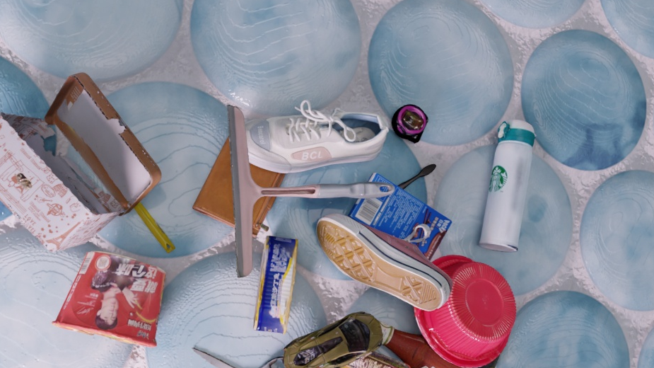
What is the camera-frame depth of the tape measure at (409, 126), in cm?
108.9
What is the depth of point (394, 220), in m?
1.06
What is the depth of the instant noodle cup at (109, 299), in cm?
90.1
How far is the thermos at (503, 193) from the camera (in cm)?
112.0
